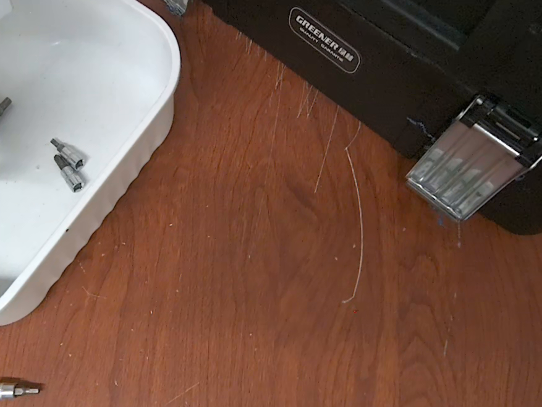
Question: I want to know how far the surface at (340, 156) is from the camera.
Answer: 13.5 inches

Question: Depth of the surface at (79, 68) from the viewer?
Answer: 13.6 inches

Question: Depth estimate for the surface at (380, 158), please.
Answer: 13.6 inches

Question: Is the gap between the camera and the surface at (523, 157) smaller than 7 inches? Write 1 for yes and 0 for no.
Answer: 0

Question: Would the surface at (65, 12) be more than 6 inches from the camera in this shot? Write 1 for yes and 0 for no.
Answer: 1

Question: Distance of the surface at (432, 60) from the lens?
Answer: 10.1 inches

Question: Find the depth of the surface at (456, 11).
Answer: 9.4 inches

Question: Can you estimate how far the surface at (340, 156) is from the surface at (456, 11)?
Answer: 4.9 inches

